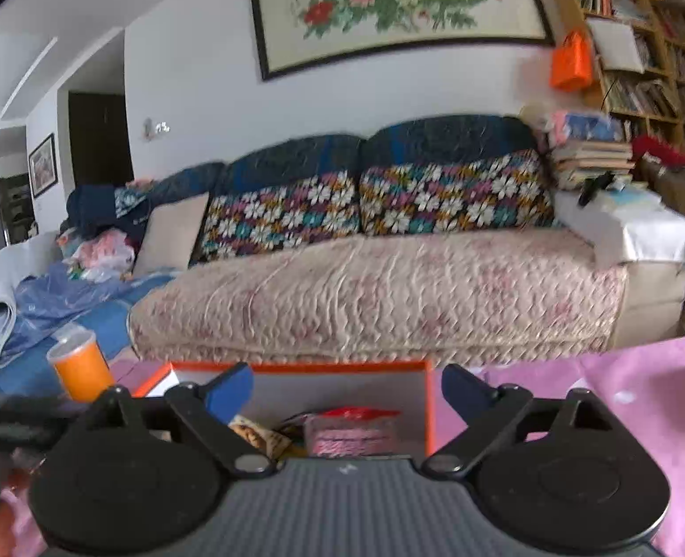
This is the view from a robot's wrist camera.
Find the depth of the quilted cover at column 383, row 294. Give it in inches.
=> Around 30 inches.
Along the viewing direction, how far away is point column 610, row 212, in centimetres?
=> It's 67 centimetres away.
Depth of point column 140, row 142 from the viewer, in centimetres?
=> Estimated at 192 centimetres.
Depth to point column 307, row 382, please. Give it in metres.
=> I'd say 0.30 metres.
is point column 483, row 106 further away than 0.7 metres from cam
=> yes
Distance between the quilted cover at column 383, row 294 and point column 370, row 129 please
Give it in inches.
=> The distance is about 43 inches.
